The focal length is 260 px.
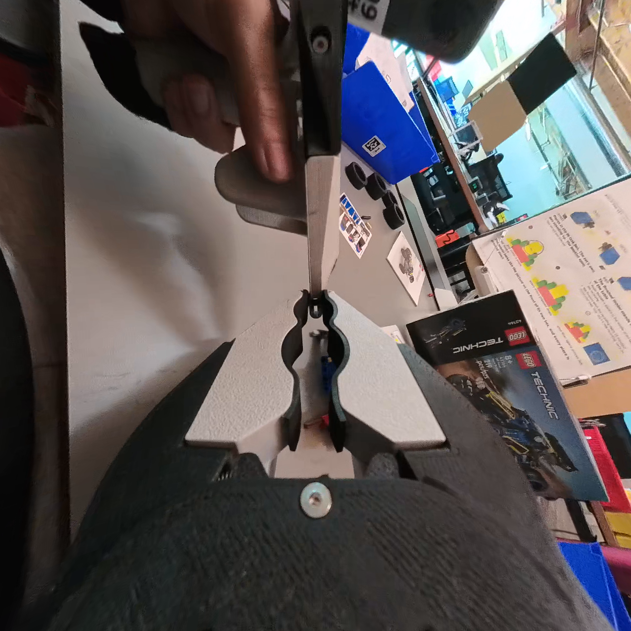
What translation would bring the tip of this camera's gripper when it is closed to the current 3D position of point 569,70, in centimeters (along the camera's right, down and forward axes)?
(128.6, -122.7, 118.8)

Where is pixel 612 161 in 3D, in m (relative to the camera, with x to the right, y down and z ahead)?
(5.206, -2.691, 4.637)

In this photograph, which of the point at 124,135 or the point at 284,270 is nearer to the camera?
the point at 124,135

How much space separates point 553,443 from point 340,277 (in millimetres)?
320

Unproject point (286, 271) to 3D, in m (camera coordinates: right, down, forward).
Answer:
(-0.027, -0.041, 0.248)

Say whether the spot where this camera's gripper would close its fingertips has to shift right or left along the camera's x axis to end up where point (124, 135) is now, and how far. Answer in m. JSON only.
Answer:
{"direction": "left", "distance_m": 0.126}

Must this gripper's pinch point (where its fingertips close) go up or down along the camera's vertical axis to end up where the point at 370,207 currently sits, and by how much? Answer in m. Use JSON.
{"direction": "up", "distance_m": 0.174}

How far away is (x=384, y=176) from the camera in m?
0.576

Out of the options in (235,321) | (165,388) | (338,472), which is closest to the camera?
(165,388)

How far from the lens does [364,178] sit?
1.473 ft

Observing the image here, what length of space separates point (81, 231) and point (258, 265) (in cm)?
11.3

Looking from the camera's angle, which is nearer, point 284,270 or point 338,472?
point 338,472

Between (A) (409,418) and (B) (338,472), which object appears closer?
(A) (409,418)

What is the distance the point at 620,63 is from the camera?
4412 millimetres

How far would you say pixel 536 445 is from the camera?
324mm

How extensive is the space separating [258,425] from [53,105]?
249mm

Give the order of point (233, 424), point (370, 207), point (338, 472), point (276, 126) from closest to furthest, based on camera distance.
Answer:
1. point (233, 424)
2. point (276, 126)
3. point (338, 472)
4. point (370, 207)

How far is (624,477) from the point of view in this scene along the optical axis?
6.110 feet

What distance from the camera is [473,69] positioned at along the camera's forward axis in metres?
4.760

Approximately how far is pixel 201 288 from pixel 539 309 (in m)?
0.536

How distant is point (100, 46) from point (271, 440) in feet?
0.616

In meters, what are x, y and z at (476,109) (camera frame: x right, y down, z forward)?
(1.025, -1.307, 1.683)

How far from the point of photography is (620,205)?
454 millimetres

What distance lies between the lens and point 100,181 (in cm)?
15.4

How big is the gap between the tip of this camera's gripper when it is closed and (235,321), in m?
0.071

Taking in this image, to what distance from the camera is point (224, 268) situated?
0.198m

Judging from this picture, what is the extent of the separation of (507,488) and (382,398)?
0.031 meters
